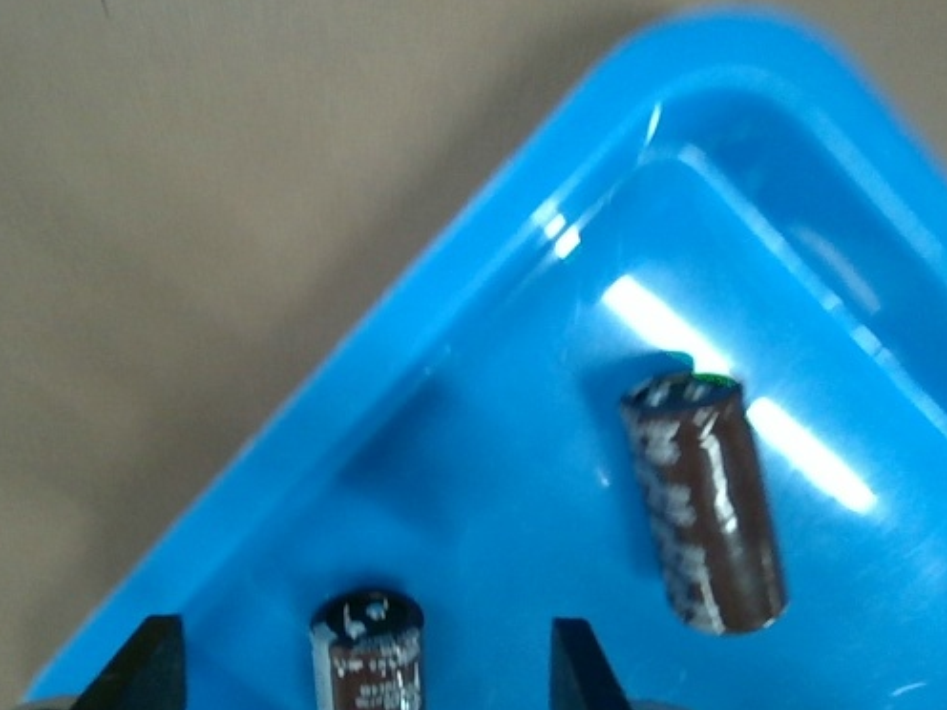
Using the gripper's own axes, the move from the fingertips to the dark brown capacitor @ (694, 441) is 7 centimetres to the right, 5 centimetres up and 1 centimetre forward.
